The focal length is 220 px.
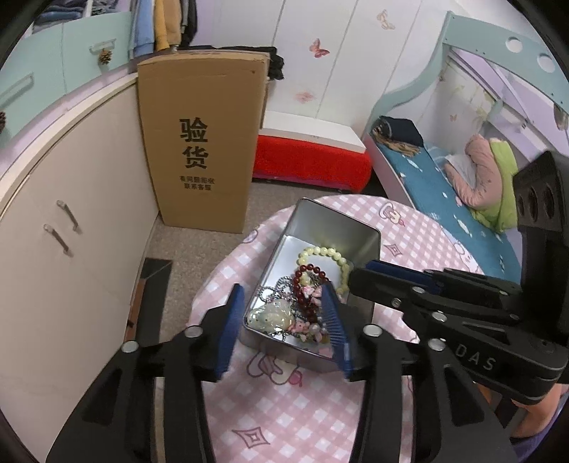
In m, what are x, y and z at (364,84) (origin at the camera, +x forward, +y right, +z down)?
(1.118, 0.555, -1.011)

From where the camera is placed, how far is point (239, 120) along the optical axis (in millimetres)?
665

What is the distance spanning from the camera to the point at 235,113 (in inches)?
25.14

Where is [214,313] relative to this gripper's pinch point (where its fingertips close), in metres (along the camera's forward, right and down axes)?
(-0.039, -0.030, 0.000)

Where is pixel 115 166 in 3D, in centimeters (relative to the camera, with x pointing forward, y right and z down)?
(53.8, -54.0, -23.0)

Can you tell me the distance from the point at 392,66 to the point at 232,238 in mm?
1513

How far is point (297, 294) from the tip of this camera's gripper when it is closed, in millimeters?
96

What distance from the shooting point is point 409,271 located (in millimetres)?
130

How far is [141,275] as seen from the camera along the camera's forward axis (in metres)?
0.877

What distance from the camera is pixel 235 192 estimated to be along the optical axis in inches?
36.64

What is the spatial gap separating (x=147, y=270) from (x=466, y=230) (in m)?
1.701

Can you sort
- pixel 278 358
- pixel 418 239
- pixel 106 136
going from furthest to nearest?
pixel 106 136
pixel 418 239
pixel 278 358

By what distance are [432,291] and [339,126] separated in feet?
4.887

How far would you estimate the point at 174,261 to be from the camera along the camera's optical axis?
0.966 m

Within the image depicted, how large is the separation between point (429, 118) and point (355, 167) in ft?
2.861

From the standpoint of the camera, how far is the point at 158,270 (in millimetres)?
918

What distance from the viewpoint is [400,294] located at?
106 mm

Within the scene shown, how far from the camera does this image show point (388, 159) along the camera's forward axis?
1156 millimetres

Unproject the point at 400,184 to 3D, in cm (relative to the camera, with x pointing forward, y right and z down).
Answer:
(104.2, 64.7, -28.4)

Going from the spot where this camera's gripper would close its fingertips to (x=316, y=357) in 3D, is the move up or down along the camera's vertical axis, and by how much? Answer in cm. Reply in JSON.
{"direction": "down", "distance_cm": 5.0}

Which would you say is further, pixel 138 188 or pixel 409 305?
pixel 138 188

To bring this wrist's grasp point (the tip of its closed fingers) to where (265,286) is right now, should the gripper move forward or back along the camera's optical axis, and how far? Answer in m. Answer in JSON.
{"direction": "forward", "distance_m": 0.096}

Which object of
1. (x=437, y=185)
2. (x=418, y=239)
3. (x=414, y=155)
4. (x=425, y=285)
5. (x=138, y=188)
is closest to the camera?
(x=425, y=285)

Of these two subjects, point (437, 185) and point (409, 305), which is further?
point (437, 185)

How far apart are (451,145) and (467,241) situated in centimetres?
115.1

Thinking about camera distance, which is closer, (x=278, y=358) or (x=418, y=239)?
(x=278, y=358)

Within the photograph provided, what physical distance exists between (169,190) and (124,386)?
0.992 meters
